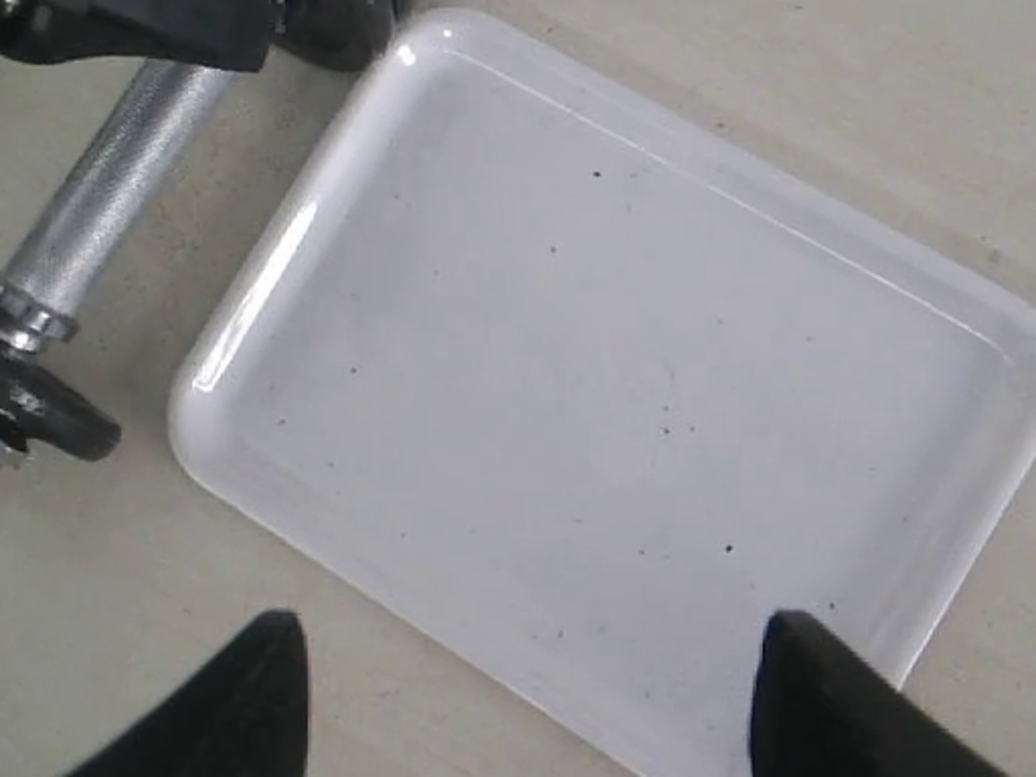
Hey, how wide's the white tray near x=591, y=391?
Around 26.8 centimetres.
